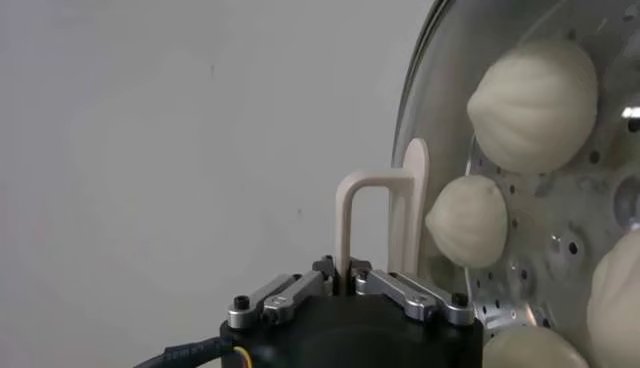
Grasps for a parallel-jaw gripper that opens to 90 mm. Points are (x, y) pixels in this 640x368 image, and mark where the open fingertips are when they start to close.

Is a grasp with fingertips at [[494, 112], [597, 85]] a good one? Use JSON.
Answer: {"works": true}

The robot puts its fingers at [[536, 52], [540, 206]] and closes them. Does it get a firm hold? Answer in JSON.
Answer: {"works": false, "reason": "slips"}

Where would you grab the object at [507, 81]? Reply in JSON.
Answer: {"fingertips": [[517, 43], [527, 181]]}

